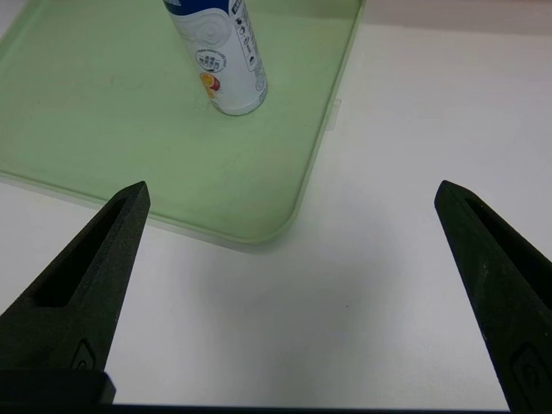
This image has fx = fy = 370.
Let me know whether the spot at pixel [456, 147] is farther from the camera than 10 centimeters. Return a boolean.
True
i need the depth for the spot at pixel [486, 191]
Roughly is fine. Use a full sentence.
In this image, the depth of the spot at pixel [486, 191] is roughly 26 centimeters.
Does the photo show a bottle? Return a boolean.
True
